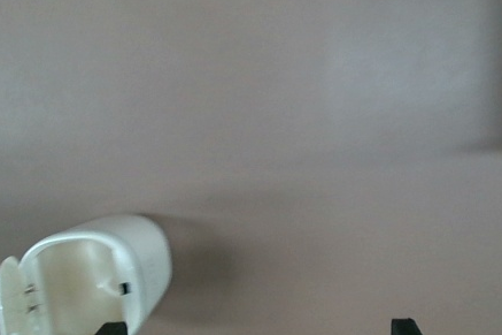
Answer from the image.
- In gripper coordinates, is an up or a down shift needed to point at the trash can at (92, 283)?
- down
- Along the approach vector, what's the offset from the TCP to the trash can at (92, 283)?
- ~12.6 in
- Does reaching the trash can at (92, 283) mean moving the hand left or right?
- left
